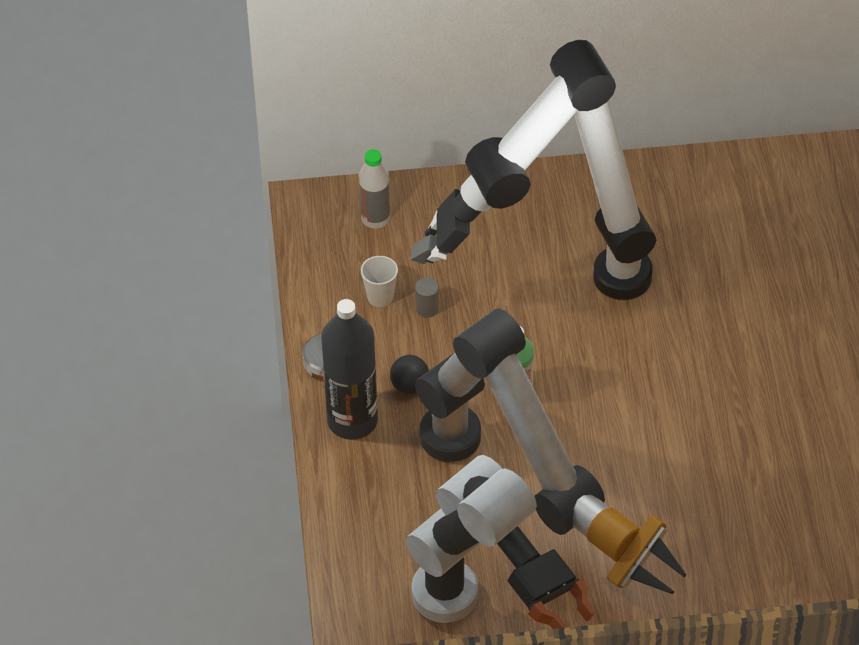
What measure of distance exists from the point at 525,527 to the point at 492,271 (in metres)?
0.56

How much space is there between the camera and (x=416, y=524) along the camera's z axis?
4917 mm

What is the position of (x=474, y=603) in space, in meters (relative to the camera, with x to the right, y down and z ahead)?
(0.075, 0.462, 4.803)

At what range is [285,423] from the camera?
6.11m

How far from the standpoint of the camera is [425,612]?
478.5 centimetres

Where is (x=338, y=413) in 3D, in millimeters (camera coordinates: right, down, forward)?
(-154, 155, 4980)

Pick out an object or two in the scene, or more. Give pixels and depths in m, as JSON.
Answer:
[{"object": "bottle", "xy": [349, 373], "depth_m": 4.884}]

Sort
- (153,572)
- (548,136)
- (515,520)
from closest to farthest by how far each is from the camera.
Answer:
1. (515,520)
2. (548,136)
3. (153,572)

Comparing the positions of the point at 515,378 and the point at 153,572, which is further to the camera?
the point at 153,572

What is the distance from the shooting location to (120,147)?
21.653 ft

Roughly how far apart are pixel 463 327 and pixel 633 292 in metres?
0.31

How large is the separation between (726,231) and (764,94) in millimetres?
351

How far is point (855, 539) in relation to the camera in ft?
16.04

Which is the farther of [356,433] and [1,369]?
[1,369]

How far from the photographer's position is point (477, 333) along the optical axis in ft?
15.31

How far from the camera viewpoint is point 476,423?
500.3 cm

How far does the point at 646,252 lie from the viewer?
513.9 centimetres

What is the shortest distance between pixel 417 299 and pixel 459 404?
339 mm
